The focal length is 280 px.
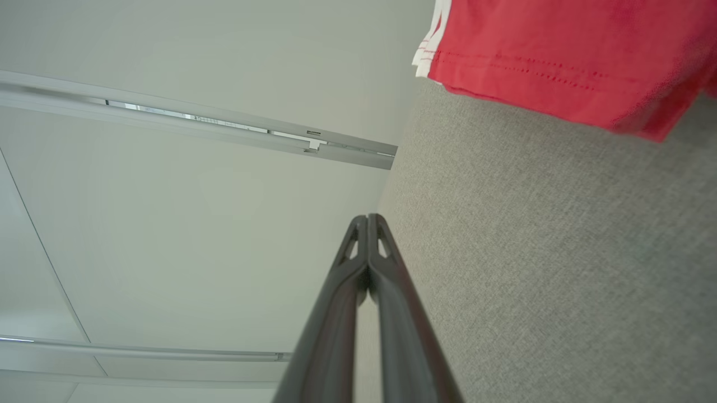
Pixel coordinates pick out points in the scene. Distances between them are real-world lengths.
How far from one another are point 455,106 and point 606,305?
19.1 centimetres

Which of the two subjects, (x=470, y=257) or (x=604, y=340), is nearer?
(x=604, y=340)

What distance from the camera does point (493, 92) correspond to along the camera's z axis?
12.9cm

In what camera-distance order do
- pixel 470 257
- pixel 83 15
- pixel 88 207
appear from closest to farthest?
pixel 470 257 → pixel 83 15 → pixel 88 207

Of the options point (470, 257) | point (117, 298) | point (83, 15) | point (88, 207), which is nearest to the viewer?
point (470, 257)

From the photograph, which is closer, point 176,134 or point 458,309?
point 458,309

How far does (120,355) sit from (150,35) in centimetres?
115.3

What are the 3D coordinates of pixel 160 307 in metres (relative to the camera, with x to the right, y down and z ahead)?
(-0.650, 0.352, 0.893)

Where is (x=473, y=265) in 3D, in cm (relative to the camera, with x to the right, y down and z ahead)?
(8.4, 4.7, 20.0)

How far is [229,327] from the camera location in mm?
981

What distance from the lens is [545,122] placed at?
15.8cm

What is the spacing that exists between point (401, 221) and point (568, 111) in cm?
23.9

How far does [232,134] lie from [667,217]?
67.9 cm

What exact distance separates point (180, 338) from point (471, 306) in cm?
116.2

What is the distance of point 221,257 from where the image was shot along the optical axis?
2.635 ft

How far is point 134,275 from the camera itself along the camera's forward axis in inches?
31.96

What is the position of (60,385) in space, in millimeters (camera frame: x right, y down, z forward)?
(-1187, 741, 1015)

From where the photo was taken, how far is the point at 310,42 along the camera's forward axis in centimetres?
54.0

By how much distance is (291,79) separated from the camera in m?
0.572

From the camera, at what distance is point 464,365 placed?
0.645ft

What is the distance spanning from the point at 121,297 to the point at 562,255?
3.795ft

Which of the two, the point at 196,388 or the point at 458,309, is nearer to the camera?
the point at 458,309

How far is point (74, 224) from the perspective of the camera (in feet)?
2.318
